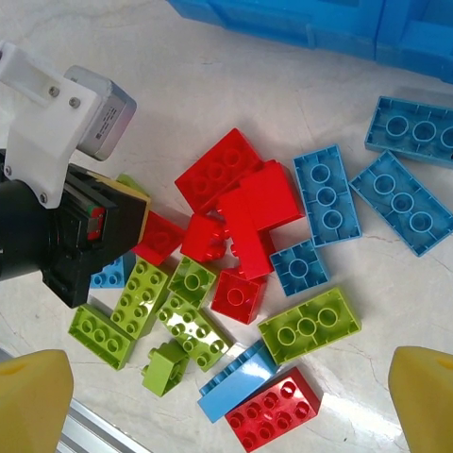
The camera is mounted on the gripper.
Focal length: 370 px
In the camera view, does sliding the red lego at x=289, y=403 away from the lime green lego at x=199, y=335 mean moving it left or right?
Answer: Right
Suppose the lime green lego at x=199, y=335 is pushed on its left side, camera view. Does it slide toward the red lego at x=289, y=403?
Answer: Yes
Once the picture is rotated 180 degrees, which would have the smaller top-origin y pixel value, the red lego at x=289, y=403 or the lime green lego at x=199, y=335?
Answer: The red lego
